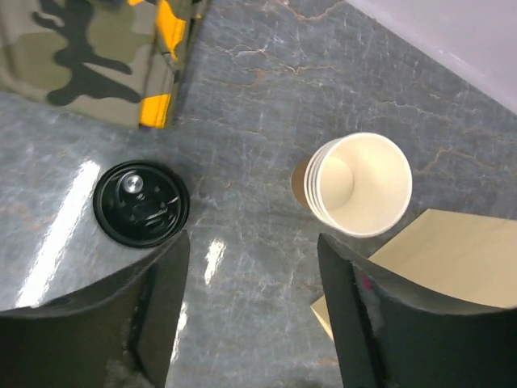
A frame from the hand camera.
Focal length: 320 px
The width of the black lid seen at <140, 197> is 9 cm.
